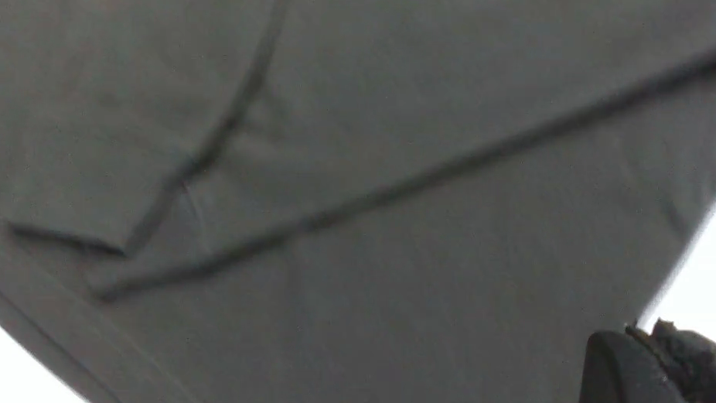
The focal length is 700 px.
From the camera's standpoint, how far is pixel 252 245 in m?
0.33

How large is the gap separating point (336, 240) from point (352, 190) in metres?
0.03

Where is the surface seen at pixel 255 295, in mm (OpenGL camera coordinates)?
(-47, -43, -322)

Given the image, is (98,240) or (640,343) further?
(98,240)

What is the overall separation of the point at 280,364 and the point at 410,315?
0.201 feet

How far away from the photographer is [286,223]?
331 mm

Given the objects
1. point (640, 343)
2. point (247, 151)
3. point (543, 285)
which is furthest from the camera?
point (247, 151)

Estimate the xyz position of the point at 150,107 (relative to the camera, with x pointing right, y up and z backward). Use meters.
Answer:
(-0.108, 0.049, -0.368)

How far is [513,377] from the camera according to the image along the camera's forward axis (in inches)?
11.28

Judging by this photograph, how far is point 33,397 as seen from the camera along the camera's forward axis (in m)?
0.32

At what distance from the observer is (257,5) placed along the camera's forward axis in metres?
0.38

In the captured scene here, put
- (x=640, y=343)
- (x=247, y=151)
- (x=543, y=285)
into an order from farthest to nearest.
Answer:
(x=247, y=151) → (x=543, y=285) → (x=640, y=343)

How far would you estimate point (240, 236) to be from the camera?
1.090 ft

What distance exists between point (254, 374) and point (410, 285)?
7.9 cm

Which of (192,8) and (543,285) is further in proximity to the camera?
(192,8)

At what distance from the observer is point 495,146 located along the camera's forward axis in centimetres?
32.5

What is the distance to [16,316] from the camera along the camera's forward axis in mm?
340

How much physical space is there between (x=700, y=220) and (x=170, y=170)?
24.8 centimetres

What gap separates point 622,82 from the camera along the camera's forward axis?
322mm

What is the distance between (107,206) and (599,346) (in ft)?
0.96

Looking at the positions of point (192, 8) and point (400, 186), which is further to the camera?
point (192, 8)

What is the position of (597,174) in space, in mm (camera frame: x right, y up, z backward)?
(107, 12, -310)

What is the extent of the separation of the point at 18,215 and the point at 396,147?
7.63 inches
